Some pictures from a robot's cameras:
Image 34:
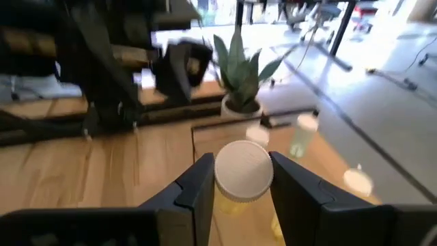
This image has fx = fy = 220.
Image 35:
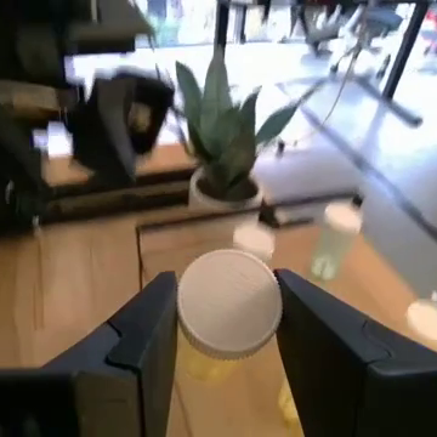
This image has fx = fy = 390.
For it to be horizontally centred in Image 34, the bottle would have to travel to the left.
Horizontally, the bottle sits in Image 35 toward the right.
